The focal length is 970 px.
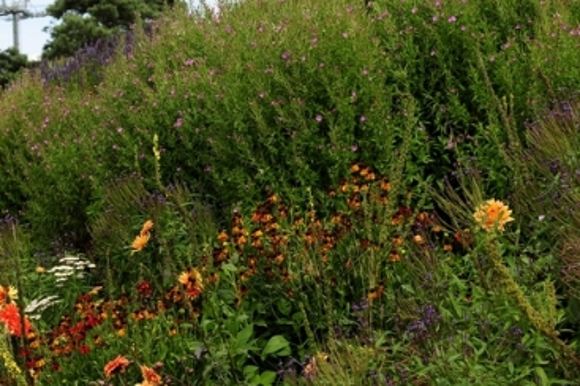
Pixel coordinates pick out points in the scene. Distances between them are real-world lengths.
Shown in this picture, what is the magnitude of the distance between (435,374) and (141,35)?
20.4ft

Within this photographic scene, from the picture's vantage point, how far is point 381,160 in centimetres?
531

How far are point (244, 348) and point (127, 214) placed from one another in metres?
2.27

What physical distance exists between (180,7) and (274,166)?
3.35 metres

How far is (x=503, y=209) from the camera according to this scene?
3.19 metres

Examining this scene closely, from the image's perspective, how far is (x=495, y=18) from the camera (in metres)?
6.12

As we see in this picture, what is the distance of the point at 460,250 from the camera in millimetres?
4872

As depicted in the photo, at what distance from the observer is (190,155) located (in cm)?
608

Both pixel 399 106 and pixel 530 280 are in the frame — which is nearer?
pixel 530 280

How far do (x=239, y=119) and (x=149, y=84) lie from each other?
221cm

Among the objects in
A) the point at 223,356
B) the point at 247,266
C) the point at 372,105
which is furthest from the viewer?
the point at 372,105

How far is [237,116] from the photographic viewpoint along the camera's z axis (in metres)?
5.55

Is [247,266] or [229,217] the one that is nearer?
[247,266]

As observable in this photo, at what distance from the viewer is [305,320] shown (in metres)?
3.82

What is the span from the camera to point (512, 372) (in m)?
2.79

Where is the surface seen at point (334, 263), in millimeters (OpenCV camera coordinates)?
(189, 305, 4217)

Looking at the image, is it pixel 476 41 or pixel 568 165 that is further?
pixel 476 41

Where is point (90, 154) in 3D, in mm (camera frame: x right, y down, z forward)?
(-1381, -269, 6607)

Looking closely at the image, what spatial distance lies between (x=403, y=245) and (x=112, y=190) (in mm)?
2449

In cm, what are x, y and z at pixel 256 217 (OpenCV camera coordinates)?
(-16, 12, 467)

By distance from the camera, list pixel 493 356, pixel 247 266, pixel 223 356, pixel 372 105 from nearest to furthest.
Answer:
pixel 493 356 → pixel 223 356 → pixel 247 266 → pixel 372 105

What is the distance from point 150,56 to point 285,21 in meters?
1.70

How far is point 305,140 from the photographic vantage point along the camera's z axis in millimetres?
5315
